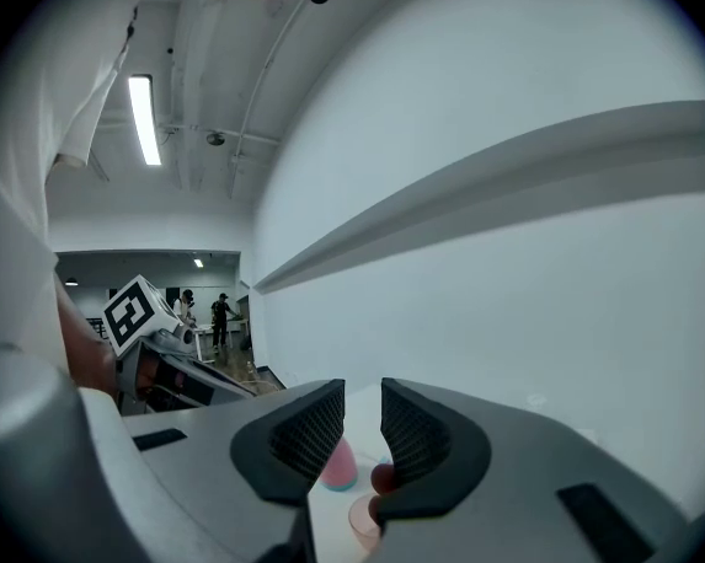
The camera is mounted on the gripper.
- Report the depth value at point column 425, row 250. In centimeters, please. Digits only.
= 66.1
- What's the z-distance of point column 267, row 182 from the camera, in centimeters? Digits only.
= 236.6
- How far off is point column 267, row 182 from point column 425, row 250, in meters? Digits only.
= 2.591
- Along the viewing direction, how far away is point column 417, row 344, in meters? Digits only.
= 0.669
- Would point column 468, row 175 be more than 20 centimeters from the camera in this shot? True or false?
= true
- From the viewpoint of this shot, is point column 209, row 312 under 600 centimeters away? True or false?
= true
